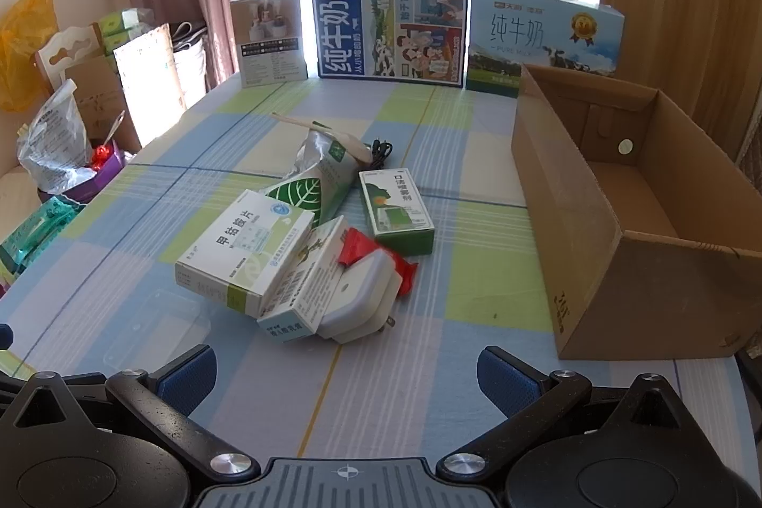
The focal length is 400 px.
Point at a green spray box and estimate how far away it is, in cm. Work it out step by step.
Position in the image: (396, 210)
Endpoints: (368, 220), (425, 205)
Size in the image = √((425 - 368)² + (220 - 205)²) = 59 px
True size ≈ 5.9 cm
Distance from the camera = focal length × true size / size in the image = 400 × 5.9 / 59 = 40.0 cm
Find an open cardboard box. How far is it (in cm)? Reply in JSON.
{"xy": [631, 204], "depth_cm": 41.3}
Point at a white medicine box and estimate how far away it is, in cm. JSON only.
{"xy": [247, 247], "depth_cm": 30.6}
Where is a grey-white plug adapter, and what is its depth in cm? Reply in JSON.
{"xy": [359, 303], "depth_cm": 26.6}
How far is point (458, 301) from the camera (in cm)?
33.4
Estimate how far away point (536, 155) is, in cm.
37.5
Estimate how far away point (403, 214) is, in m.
0.377
